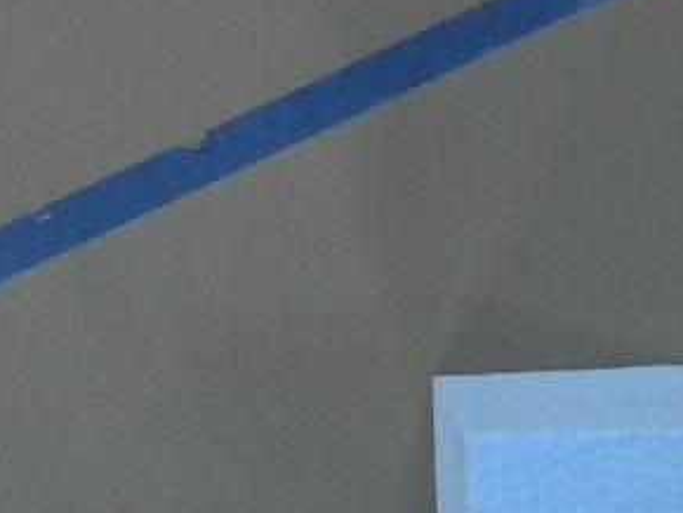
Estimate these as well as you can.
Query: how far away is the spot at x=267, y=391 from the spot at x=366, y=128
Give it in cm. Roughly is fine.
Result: It's about 6 cm.
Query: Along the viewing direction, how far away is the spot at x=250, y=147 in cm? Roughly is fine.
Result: 23 cm, roughly.
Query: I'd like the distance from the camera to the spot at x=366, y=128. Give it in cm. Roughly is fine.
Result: Close to 23 cm.
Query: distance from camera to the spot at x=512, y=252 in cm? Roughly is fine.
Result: Approximately 23 cm.
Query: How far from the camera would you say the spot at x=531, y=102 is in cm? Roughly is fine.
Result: Depth: 22 cm.
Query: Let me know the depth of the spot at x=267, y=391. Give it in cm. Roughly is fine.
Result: It's roughly 23 cm from the lens.
